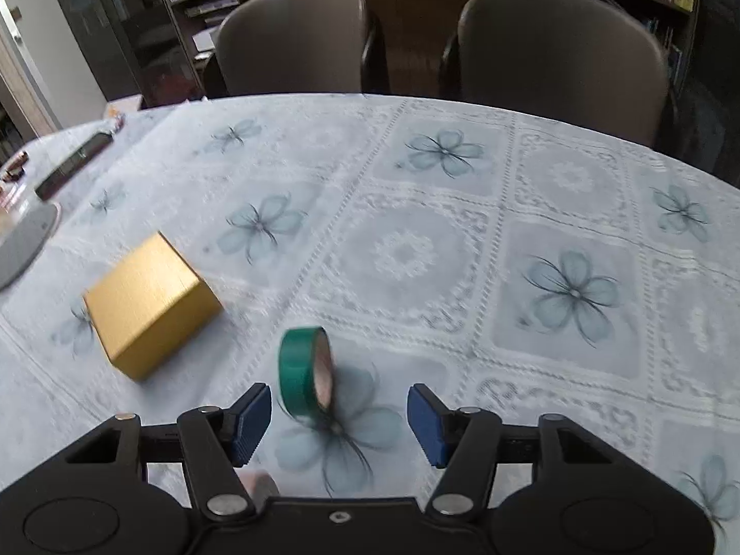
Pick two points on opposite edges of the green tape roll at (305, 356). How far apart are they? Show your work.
Real size ≈ 4.3 cm
Edges: (304, 327), (307, 417)
Apparent size = √((307 - 304)² + (417 - 327)²) = 90 px
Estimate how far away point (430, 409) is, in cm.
10.7
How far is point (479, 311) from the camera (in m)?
0.238
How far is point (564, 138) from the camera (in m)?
0.328
